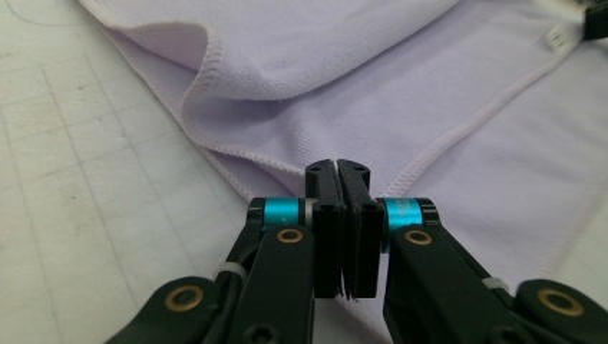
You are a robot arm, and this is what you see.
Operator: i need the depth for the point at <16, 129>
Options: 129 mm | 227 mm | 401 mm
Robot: 129 mm
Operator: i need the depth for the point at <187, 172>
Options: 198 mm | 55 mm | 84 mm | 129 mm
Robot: 129 mm
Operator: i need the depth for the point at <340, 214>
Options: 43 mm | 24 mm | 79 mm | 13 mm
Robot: 79 mm
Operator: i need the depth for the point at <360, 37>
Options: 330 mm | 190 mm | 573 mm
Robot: 190 mm
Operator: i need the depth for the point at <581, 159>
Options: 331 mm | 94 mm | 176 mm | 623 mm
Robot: 176 mm
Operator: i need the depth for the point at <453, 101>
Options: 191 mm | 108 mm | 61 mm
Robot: 191 mm
